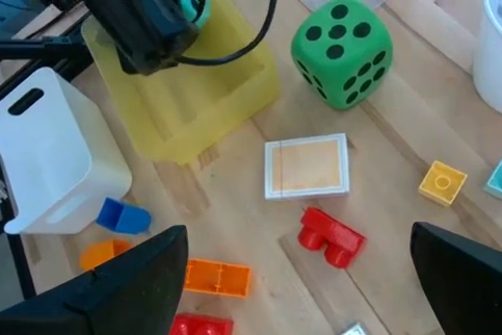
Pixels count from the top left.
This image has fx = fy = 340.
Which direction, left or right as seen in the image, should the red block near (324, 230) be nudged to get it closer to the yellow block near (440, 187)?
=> right
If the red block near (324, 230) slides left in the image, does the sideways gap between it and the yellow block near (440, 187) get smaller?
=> no
